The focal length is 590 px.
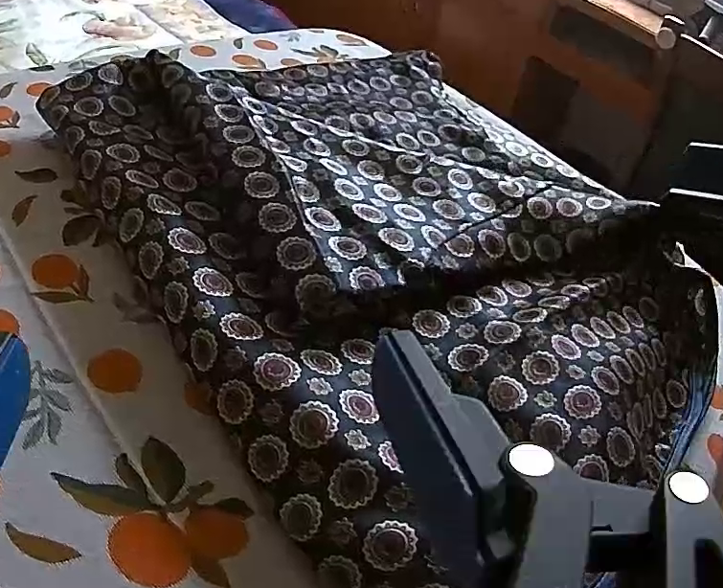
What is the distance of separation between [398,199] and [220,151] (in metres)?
0.094

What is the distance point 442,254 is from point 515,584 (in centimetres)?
21.2

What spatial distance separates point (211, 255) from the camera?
0.240 meters

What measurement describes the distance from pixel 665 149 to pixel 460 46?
0.803 m

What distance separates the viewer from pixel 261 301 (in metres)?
0.231

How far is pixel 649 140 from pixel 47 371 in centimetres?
91.1

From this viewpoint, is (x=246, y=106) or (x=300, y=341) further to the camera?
(x=246, y=106)

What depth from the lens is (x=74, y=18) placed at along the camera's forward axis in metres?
1.029

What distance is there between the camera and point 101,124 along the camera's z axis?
284 millimetres

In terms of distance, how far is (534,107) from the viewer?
4.948 ft

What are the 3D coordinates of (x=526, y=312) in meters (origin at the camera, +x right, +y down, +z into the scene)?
(0.073, 0.010, 0.254)

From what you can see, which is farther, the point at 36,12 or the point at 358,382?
the point at 36,12

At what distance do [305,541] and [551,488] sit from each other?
4.86 inches

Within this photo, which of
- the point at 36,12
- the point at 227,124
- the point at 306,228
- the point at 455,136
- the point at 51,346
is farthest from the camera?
the point at 36,12

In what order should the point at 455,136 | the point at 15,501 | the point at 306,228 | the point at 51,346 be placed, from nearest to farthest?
1. the point at 15,501
2. the point at 51,346
3. the point at 306,228
4. the point at 455,136

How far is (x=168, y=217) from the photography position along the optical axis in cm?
24.5

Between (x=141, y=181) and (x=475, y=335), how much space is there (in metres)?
0.165

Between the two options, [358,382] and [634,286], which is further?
[634,286]

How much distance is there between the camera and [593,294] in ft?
0.914

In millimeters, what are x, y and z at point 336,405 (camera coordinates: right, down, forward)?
(-7, 38, 200)

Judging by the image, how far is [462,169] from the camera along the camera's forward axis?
35.7cm

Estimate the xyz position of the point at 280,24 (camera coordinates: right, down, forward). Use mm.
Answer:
(-167, -611, 1243)

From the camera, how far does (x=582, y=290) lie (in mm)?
279
